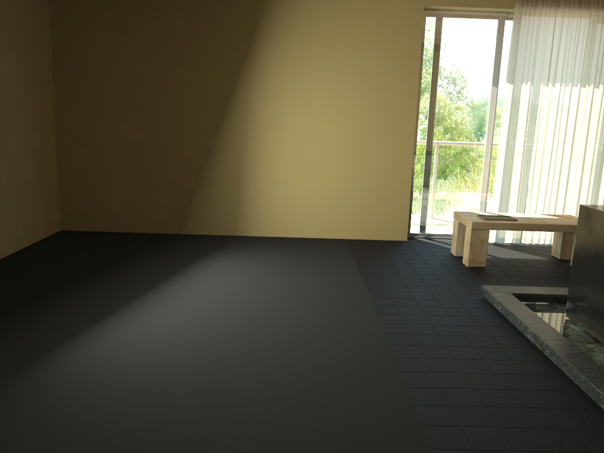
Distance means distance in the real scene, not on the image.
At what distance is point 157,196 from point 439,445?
402cm

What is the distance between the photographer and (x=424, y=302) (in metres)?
3.59

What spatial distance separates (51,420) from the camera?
2.08 metres

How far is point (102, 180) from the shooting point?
5283 mm

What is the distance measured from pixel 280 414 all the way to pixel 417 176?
12.4 ft

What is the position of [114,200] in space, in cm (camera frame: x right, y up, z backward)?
(-191, 18, -533)

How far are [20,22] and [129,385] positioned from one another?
361 cm

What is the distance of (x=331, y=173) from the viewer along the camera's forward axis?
5299mm

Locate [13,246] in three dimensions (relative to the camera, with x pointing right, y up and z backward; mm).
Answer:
(-2464, -242, -4464)

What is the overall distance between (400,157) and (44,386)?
389 centimetres

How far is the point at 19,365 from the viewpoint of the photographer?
98.8 inches

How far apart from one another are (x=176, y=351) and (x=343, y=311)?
3.70ft

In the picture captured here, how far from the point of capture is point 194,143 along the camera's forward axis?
5226 millimetres

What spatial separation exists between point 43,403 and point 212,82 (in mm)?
3604

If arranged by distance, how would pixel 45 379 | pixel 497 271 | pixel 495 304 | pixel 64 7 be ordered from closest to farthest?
1. pixel 45 379
2. pixel 495 304
3. pixel 497 271
4. pixel 64 7

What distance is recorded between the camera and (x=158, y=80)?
16.8ft

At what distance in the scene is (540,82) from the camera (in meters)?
5.11

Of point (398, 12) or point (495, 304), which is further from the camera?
point (398, 12)

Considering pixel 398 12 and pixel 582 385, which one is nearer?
pixel 582 385

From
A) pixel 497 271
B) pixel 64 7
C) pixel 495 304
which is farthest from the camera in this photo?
pixel 64 7

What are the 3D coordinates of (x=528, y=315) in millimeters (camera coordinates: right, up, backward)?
(1379, -592, -3180)

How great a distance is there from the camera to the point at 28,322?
3019 millimetres
